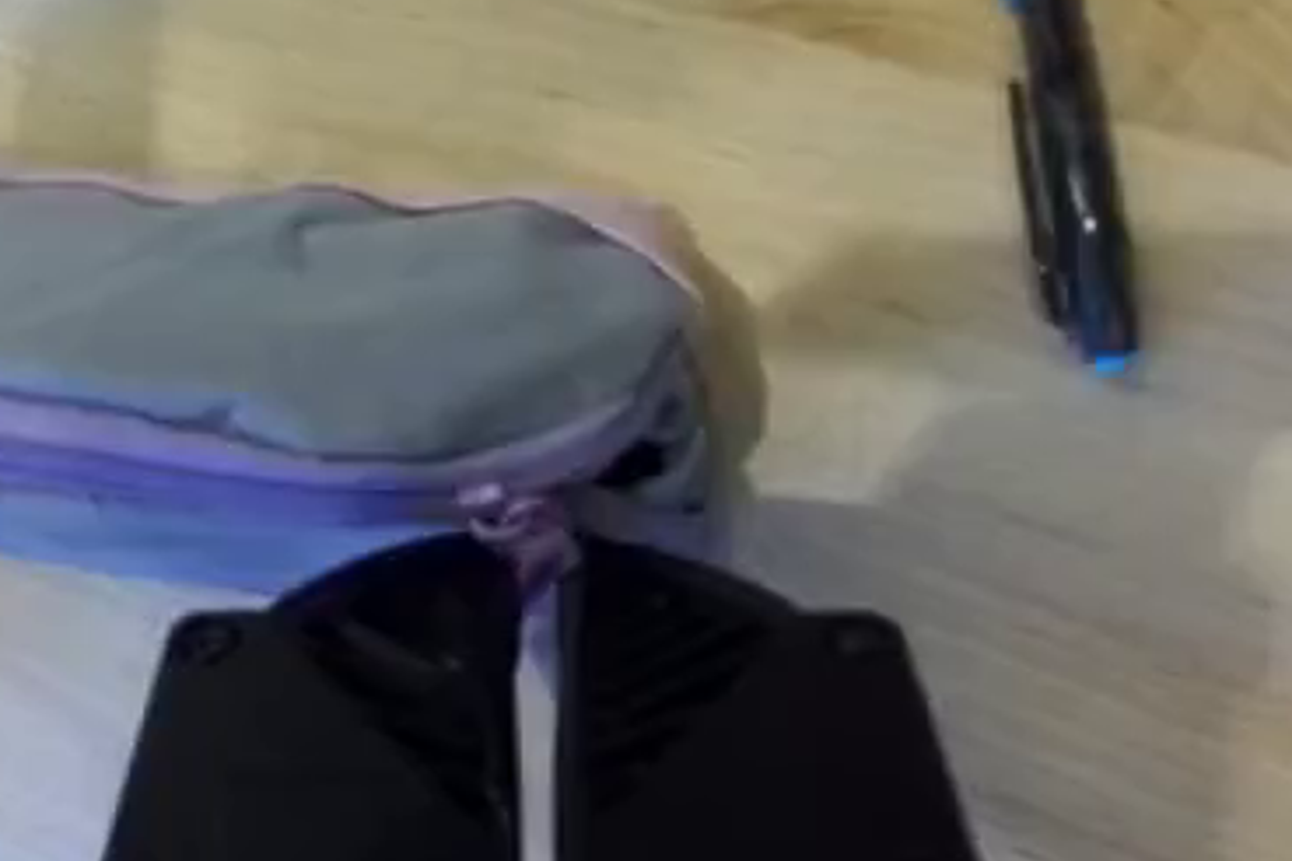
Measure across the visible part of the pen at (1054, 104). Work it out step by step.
Actual span ≈ 1.7 cm
Edge pixels: (1009, 112), (1102, 96)
Span in the image = √((1102 − 1009)² + (112 − 96)²) = 94 px
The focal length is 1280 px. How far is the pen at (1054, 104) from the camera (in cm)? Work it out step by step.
Depth = focal length × actual span ÷ span in the image = 1280 × 1.7 ÷ 94 = 23.1 cm
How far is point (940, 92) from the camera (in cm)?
24.9
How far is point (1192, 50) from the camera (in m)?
0.238
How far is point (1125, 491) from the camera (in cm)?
24.5
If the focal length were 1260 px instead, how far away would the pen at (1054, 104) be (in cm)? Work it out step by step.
Depth = focal length × actual span ÷ span in the image = 1260 × 1.7 ÷ 94 = 22.8 cm
